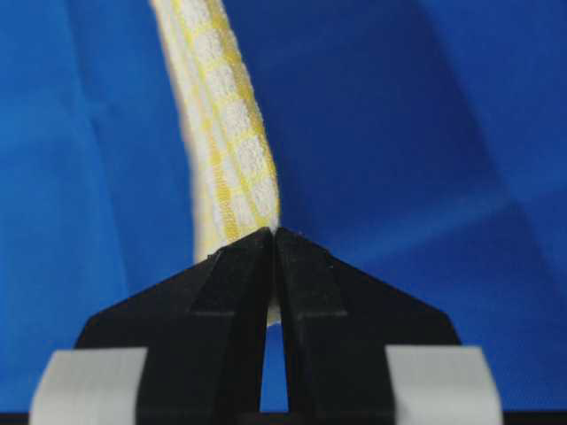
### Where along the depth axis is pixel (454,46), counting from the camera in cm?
29.9 cm.

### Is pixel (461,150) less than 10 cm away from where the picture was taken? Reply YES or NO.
NO.

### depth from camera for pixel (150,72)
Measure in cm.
32.5 cm.

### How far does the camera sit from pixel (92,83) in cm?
33.1 cm.

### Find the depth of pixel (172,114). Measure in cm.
31.5 cm.

